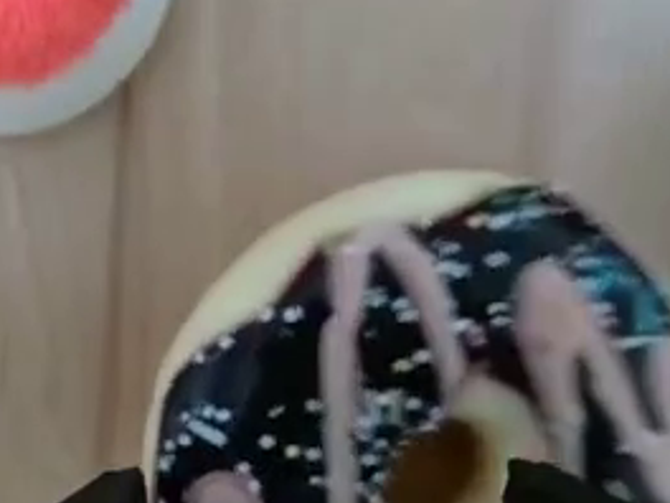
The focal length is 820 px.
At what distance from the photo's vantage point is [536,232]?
0.093m

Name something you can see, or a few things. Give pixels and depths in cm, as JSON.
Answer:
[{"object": "sprinkled chocolate donut", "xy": [442, 473], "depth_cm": 9.7}]

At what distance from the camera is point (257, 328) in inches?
3.51

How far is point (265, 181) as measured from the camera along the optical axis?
113mm

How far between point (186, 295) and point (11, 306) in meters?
0.023

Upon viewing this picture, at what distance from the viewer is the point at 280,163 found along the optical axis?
113 millimetres

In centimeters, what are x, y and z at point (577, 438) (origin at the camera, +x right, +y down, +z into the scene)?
(2.7, 2.1, 9.3)

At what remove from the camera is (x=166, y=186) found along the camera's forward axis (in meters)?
0.110

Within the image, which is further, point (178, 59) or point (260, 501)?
point (178, 59)

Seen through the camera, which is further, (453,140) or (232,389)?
(453,140)

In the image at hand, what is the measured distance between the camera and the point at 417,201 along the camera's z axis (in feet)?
0.306

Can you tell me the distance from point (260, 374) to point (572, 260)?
36mm

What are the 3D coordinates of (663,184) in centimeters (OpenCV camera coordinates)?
(4.8, -0.9, 12.8)

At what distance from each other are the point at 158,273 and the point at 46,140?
0.88 inches

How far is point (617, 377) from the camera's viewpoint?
0.094m

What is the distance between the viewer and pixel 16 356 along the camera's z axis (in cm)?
10.6

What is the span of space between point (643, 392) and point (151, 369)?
0.202 ft
